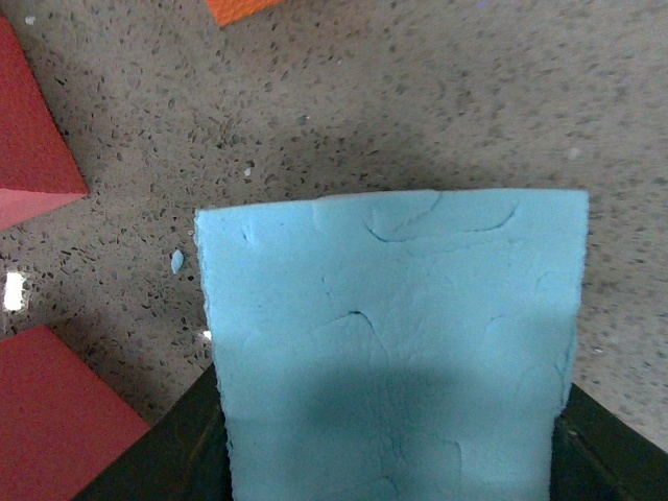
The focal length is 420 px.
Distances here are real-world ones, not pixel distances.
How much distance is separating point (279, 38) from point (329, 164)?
1.77 inches

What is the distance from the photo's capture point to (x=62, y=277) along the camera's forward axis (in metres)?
0.140

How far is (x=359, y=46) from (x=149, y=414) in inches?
5.69

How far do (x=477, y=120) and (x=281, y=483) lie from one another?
0.414 ft

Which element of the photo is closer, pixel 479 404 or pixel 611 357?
pixel 479 404

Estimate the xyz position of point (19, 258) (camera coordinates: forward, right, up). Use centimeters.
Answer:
(13.9, -10.6, -0.1)

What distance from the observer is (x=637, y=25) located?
142mm

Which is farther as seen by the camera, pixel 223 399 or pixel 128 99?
pixel 128 99

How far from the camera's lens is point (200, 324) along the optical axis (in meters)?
0.143

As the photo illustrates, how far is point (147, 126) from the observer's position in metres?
0.138

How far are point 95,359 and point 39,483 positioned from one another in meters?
0.051

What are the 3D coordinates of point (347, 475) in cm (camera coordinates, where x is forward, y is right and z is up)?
(6.8, 0.2, -3.6)

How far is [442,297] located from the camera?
0.212 feet

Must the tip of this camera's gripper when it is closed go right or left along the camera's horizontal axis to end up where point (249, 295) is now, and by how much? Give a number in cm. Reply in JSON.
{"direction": "left", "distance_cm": 2.3}

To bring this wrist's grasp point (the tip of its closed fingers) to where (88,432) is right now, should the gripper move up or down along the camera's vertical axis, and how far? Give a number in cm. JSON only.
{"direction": "down", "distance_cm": 3.2}

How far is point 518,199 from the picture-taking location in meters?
0.063

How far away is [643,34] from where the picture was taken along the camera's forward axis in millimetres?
143

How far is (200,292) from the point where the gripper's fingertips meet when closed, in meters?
0.069

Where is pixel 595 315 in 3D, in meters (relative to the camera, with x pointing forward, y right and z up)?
(0.150, 0.095, -0.021)

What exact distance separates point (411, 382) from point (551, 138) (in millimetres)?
118

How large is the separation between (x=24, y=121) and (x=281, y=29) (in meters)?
0.082

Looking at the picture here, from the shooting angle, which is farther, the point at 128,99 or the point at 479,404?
the point at 128,99

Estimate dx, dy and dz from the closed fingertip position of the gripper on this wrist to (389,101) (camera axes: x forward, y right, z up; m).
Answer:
(0.038, 0.009, 0.071)

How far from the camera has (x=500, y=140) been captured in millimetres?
143

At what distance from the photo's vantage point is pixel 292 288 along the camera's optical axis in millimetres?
65
